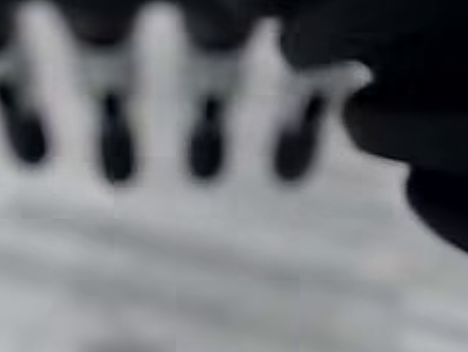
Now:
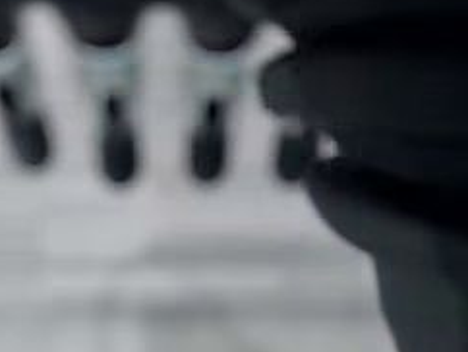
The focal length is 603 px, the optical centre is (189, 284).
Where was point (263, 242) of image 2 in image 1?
[128, 224]
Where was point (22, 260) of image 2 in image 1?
out of view
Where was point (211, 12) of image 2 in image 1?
on the gripper
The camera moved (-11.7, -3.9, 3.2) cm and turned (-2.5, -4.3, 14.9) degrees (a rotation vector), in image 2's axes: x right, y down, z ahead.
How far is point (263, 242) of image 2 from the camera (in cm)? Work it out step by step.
Match in image 1: (128, 224)
Lens distortion: small
Without the rotation = (128, 224) rotated by (2.5, 4.3, -14.9) degrees = (156, 210)
Shift in x = 156 - 263 = -107 px
Pixels from centre = 156 - 189 = -33 px
Depth = (focal length * move right - pixels from centre * move ahead) / shift = (603 * (-11.7) - (-33) * 3.2) / (-107) = (-7055.1 - (-105.6)) / (-107) = -6949.5 / (-107) = 64.9 cm
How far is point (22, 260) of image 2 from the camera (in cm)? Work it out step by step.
Match in image 1: out of view, so can't triangulate
Depth ≈ 66.8 cm
